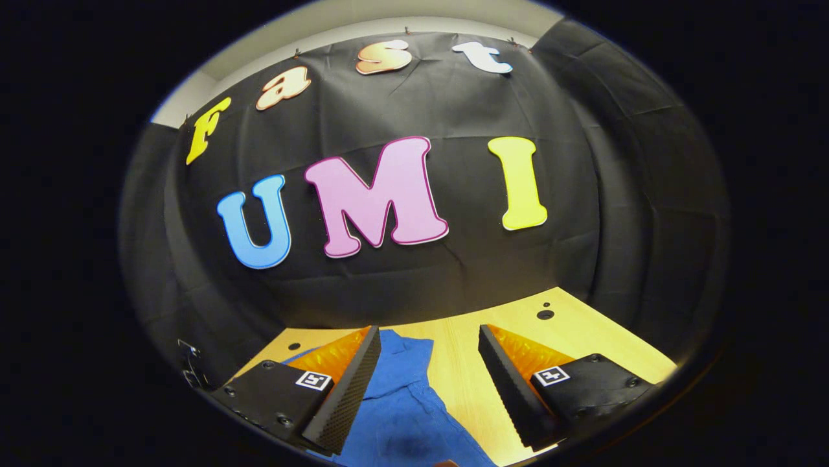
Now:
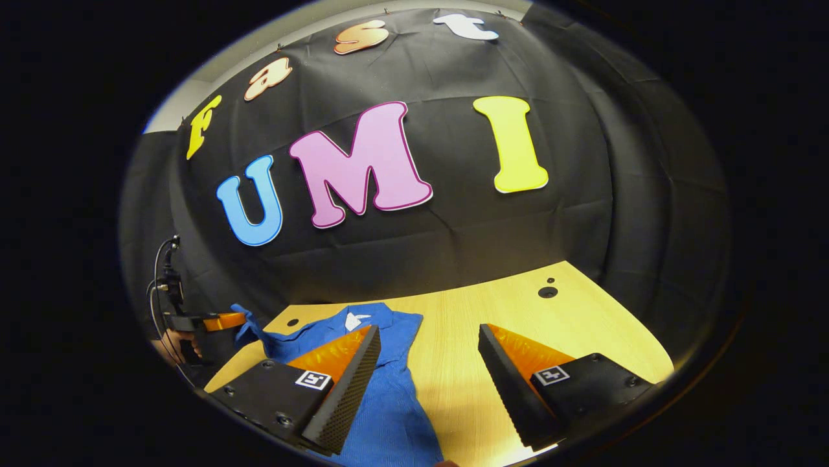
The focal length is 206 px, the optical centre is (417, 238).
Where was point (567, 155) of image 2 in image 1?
[564, 193]
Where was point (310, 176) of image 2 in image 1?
[326, 204]
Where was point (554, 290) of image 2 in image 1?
[551, 313]
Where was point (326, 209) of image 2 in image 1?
[341, 239]
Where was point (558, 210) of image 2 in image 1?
[554, 243]
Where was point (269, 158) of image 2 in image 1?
[281, 178]
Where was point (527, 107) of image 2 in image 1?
[533, 148]
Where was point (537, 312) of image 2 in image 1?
[537, 332]
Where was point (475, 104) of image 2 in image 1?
[490, 144]
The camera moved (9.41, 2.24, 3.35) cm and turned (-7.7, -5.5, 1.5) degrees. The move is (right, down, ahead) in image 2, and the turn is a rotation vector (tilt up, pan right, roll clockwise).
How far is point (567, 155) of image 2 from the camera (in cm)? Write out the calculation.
Match in image 1: (564, 193)
Lens distortion: too large to triangulate
Estimated depth ≈ 41.6 cm
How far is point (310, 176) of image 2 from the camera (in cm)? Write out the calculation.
Match in image 1: (326, 204)
Lens distortion: too large to triangulate
Estimated depth ≈ 50.7 cm
